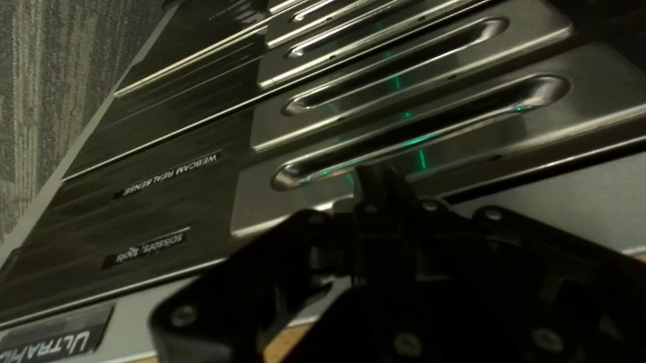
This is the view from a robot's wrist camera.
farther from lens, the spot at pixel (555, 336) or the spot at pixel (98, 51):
the spot at pixel (98, 51)
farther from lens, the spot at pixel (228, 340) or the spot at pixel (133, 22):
the spot at pixel (133, 22)
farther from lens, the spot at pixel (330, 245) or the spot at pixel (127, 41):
the spot at pixel (127, 41)
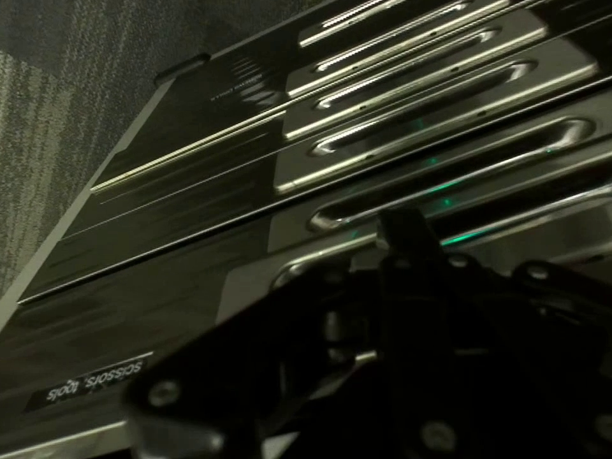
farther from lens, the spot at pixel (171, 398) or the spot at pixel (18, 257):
the spot at pixel (18, 257)
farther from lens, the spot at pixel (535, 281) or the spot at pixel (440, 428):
the spot at pixel (535, 281)
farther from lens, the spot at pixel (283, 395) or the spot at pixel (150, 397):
the spot at pixel (283, 395)
